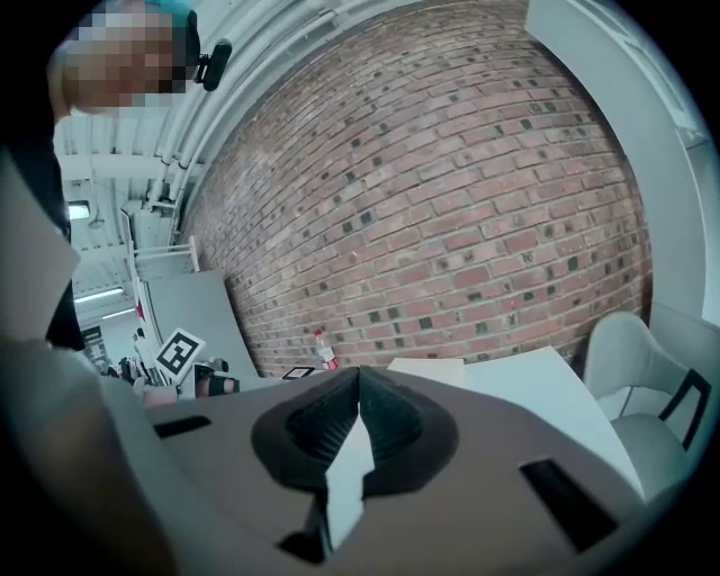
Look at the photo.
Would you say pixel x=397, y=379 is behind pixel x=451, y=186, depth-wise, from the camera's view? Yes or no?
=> No.
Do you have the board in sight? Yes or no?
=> Yes.
